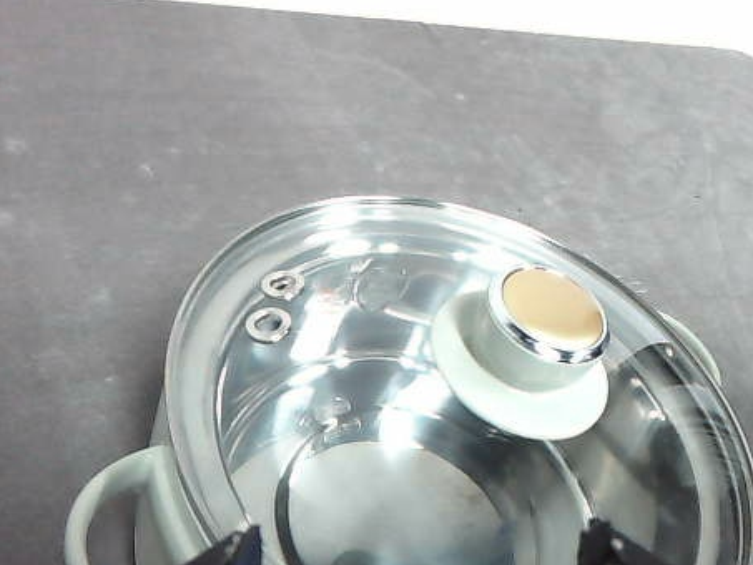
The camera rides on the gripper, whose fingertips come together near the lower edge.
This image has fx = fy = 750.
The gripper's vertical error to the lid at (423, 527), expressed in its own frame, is 13.2 cm down.
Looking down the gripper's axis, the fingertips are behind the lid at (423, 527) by 23.2 cm.
